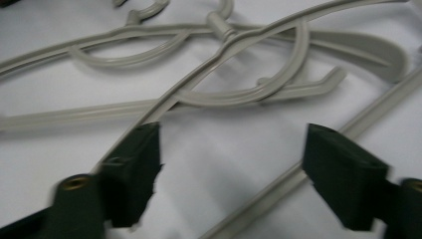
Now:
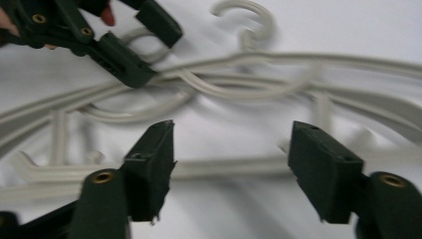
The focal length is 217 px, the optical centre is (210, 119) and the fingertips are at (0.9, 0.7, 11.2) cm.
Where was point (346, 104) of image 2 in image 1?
[321, 46]
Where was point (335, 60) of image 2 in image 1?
[318, 12]
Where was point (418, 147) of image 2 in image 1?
[390, 85]
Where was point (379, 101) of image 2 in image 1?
[352, 40]
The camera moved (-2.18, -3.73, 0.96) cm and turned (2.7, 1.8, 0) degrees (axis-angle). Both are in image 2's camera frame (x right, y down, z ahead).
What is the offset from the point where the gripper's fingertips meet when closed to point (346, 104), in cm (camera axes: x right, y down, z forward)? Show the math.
In image 1: (321, 46)
Lens distortion: small
Corrected for the turn = (321, 46) rotated by (-2.7, -1.8, 0) degrees = (311, 58)
Parallax in y = 58 - 104 = -46 px
Pixels from centre = 58 - 119 = -61 px
Depth = (focal length × move down - pixels from centre × move ahead) / parallax = (217 × (-3.73) - (-61) × 0.96) / (-46) = (-809.41 - (-58.56)) / (-46) = -750.85 / (-46) = 16.3 cm
Right of the camera = (x - centre x) × depth / focal length = (346 - 210) × 16.3 / 217 = 10.2 cm
Down from the camera = (y - centre y) × depth / focal length = (104 - 119) × 16.3 / 217 = -1.1 cm
Offset = (right, down, depth) - fingertips = (10.2, -1.1, 16.3) - (0.9, 0.7, 11.2) = (9.3, -1.8, 5.1) cm
Between the fingers? no
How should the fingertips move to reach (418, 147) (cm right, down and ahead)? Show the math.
In image 1: (390, 85)
Lens distortion: small
Corrected for the turn = (390, 85) rotated by (-2.7, -1.8, 0) degrees = (378, 96)
Parallax in y = 96 - 147 = -51 px
Pixels from centre = 96 - 119 = -23 px
Depth = (focal length × move down - pixels from centre × move ahead) / parallax = (217 × (-3.73) - (-23) × 0.96) / (-51) = (-809.41 - (-22.08)) / (-51) = -787.33 / (-51) = 15.4 cm
Right of the camera = (x - centre x) × depth / focal length = (418 - 210) × 15.4 / 217 = 14.8 cm
Down from the camera = (y - centre y) × depth / focal length = (147 - 119) × 15.4 / 217 = 2.0 cm
Offset = (right, down, depth) - fingertips = (14.8, 2.0, 15.4) - (0.9, 0.7, 11.2) = (13.9, 1.3, 4.2) cm
Between the fingers? no
